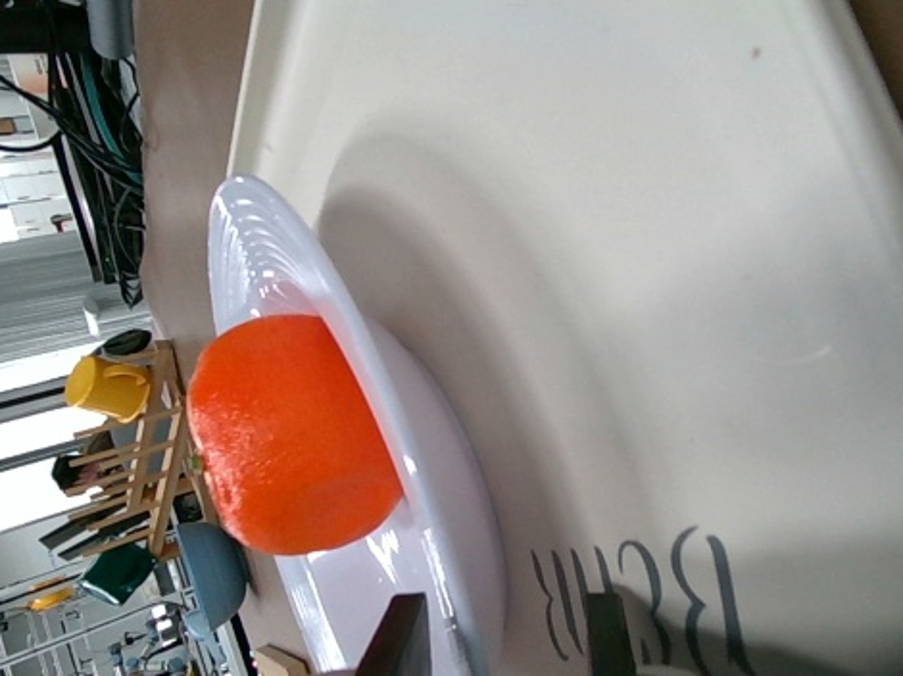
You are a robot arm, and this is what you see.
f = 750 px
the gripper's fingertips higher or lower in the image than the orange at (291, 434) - lower
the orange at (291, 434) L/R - left
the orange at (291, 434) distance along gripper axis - 0.043 m
